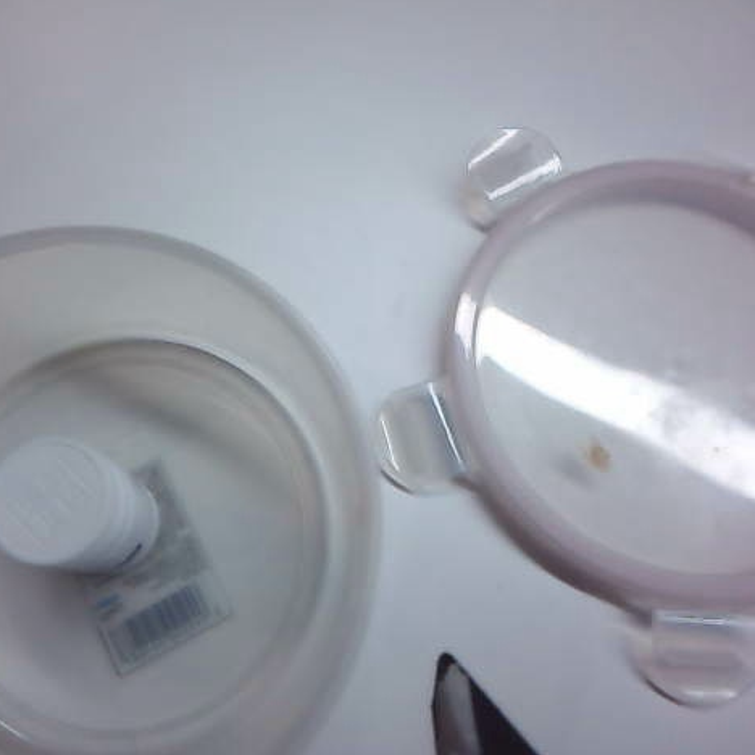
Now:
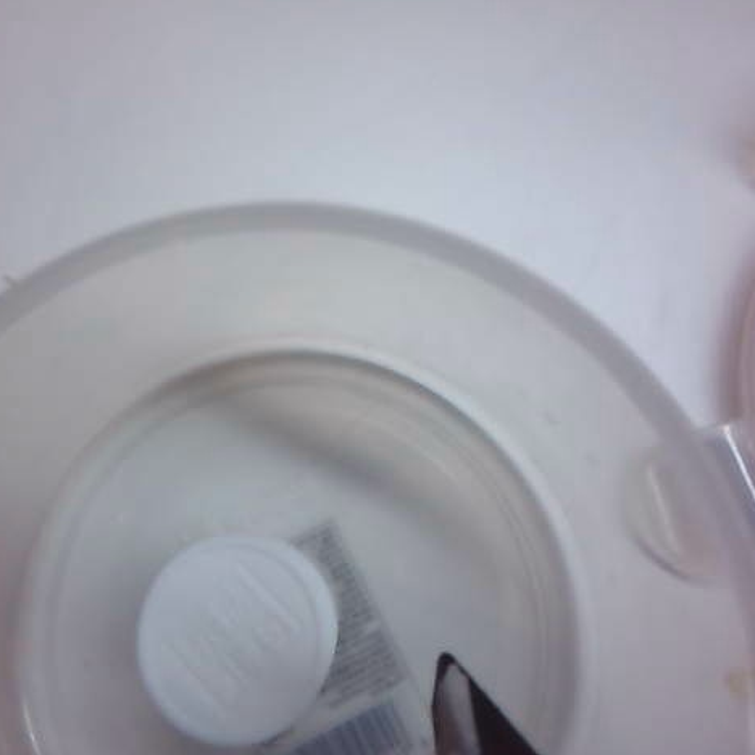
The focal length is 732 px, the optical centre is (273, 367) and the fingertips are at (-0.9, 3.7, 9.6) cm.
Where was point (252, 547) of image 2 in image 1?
[67, 444]
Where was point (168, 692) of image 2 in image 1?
[5, 534]
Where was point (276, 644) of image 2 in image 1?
[77, 503]
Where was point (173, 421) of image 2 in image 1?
[46, 390]
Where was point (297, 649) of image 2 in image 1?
[91, 507]
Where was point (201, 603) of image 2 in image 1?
[29, 477]
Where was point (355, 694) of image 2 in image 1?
[170, 580]
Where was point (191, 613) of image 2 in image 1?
[21, 484]
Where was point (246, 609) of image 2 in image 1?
[57, 480]
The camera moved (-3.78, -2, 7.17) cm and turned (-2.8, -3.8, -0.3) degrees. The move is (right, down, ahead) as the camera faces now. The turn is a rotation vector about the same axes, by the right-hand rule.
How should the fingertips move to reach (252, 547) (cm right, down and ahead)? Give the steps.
In image 1: (67, 444)
Lens distortion: small
Corrected for the turn = (67, 444) rotated by (2.8, 3.8, 0.3) degrees = (119, 406)
Shift in y = 406 - 547 = -141 px
Pixels from centre = 406 - 367 = 39 px
Depth = (focal length * move down - pixels from centre * move ahead) / shift = (732 * (-2) - 39 * 7.17) / (-141) = (-1464 - 279.63) / (-141) = -1743.63 / (-141) = 12.4 cm
Right of the camera = (x - centre x) * depth / focal length = (252 - 273) * 12.4 / 732 = -0.4 cm
Down from the camera = (y - centre y) * depth / focal length = (547 - 367) * 12.4 / 732 = 3.0 cm
From the fingertips = (right, down, depth) - fingertips = (-0.4, 3.0, 12.4) - (-0.9, 3.7, 9.6) = (0.5, -0.7, 2.8) cm
If I closed now, would that point be between the fingertips? no
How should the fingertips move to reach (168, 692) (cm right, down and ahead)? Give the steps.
In image 1: (5, 534)
Lens distortion: small
Corrected for the turn = (5, 534) rotated by (2.8, 3.8, 0.3) degrees = (60, 492)
Shift in y = 492 - 692 = -200 px
Pixels from centre = 492 - 367 = 125 px
Depth = (focal length * move down - pixels from centre * move ahead) / shift = (732 * (-2) - 125 * 7.17) / (-200) = (-1464 - 896.25) / (-200) = -2360.25 / (-200) = 11.8 cm
Right of the camera = (x - centre x) * depth / focal length = (168 - 273) * 11.8 / 732 = -1.7 cm
Down from the camera = (y - centre y) * depth / focal length = (692 - 367) * 11.8 / 732 = 5.2 cm
From the fingertips = (right, down, depth) - fingertips = (-1.7, 5.2, 11.8) - (-0.9, 3.7, 9.6) = (-0.8, 1.5, 2.2) cm
If I closed now, would that point be between the fingertips? no
